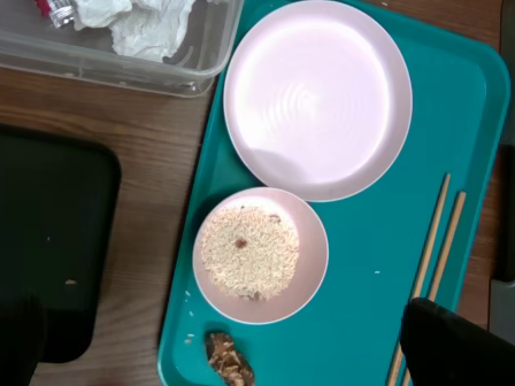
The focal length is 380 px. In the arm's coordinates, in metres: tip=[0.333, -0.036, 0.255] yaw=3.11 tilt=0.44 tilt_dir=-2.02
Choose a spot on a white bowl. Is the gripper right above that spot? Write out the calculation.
White bowl: at (263, 311)
Where the gripper would land: (172, 201)
Gap right in the image ≈ 0.081 m
Gap up in the image ≈ -0.098 m
Image right, in the arm's axes = (cos(yaw), sin(yaw)) = (cos(3.11), sin(3.11)) = (-1.000, 0.032)
Image up, in the arm's axes = (-sin(yaw), cos(yaw)) = (-0.032, -1.000)
Move = gap right × image right + gap up × image up = 0.081 × (-1.000, 0.032) + (-0.098) × (-0.032, -1.000) = (-0.078, 0.101) m
Goal = tip + move = (0.333, -0.036) + (-0.078, 0.101) = (0.255, 0.065) m
Length of the move = √((-0.078)² + 0.101²) = 0.128 m
Lined up (within 0.02 m)? 0.128 ≥ 0.02, so no
